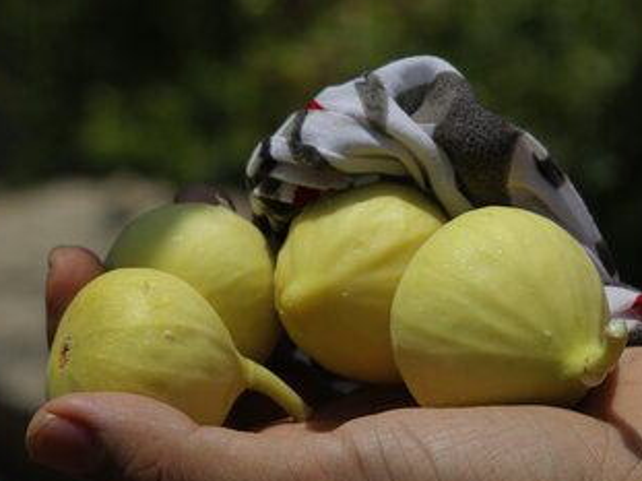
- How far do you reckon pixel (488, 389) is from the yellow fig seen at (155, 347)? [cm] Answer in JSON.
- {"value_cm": 7.2}
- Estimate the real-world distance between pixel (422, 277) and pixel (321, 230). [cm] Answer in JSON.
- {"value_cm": 3.5}
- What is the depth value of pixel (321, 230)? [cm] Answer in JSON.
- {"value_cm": 46.8}
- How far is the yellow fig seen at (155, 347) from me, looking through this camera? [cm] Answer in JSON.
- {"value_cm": 44.3}
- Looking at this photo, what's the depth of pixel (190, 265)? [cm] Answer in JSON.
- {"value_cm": 47.1}
